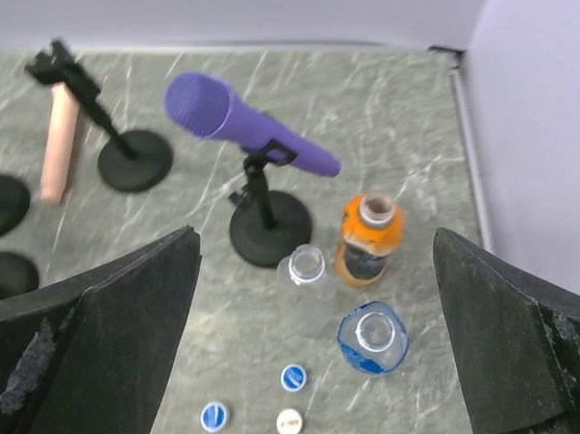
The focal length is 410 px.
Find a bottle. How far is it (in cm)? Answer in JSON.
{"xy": [372, 220], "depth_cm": 37.3}
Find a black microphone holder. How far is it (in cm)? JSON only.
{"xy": [136, 157], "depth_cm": 61.3}
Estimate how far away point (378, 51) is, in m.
0.74
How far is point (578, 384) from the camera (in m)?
0.06
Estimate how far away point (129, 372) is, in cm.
9.8
